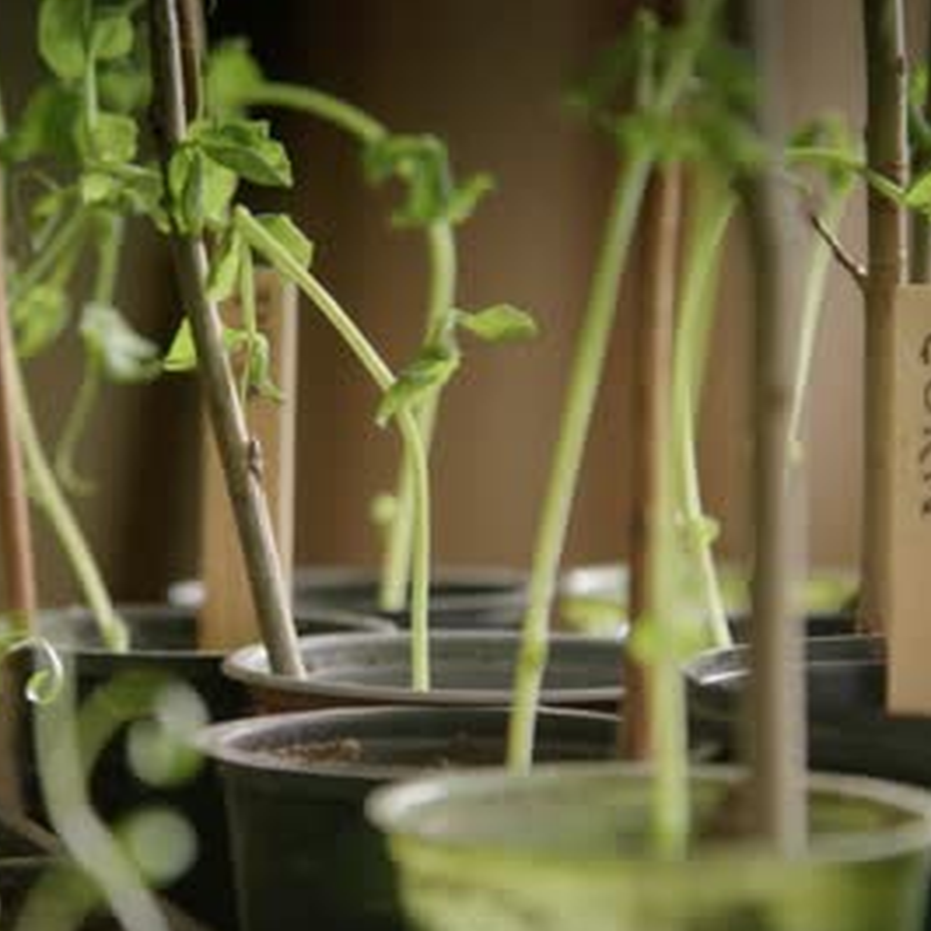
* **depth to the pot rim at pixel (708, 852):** 582 mm
